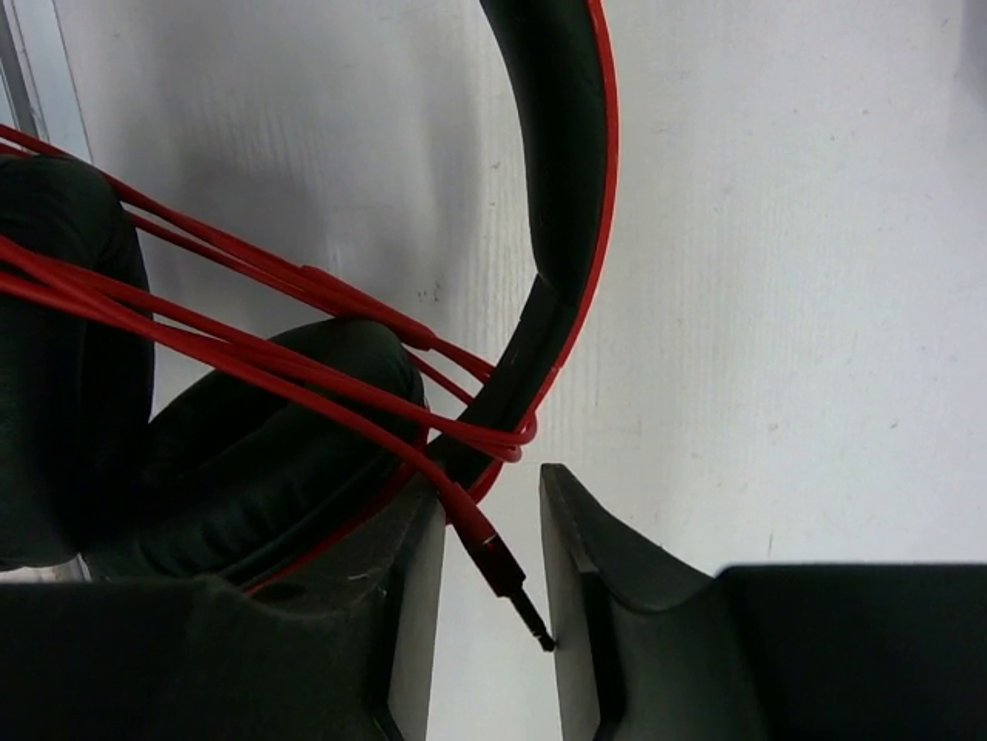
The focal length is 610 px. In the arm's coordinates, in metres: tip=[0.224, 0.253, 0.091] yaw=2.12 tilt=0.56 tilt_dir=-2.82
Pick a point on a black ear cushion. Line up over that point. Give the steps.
Black ear cushion: at (244, 463)
Where the gripper would land: (493, 470)
Error right in the picture ≈ -0.054 m
Error up in the picture ≈ 0.012 m
Picture right, in the arm's axes = (cos(yaw), sin(yaw)) = (cos(2.12), sin(2.12)) = (-0.522, 0.853)
Picture up, in the arm's axes = (-sin(yaw), cos(yaw)) = (-0.853, -0.522)
Move = error right × picture right + error up × picture up = -0.054 × (-0.522, 0.853) + 0.012 × (-0.853, -0.522) = (0.018, -0.052) m
Target = tip + move = (0.224, 0.253) + (0.018, -0.052) = (0.242, 0.201) m
Distance to move = √(0.018² + (-0.052)²) = 0.055 m
Lined up already (within 0.02 m)? 0.055 ≥ 0.02, so no
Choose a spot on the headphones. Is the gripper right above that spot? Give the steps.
Headphones: at (303, 433)
Where the gripper would land: (493, 470)
Error right in the picture ≈ -0.041 m
Error up in the picture ≈ 0.017 m
Picture right, in the arm's axes = (cos(yaw), sin(yaw)) = (cos(2.12), sin(2.12)) = (-0.522, 0.853)
Picture up, in the arm's axes = (-sin(yaw), cos(yaw)) = (-0.853, -0.522)
Move = error right × picture right + error up × picture up = -0.041 × (-0.522, 0.853) + 0.017 × (-0.853, -0.522) = (0.007, -0.044) m
Target = tip + move = (0.224, 0.253) + (0.007, -0.044) = (0.231, 0.209) m
Distance to move = √(0.007² + (-0.044)²) = 0.045 m
Lined up (within 0.02 m)? 0.045 ≥ 0.02, so no
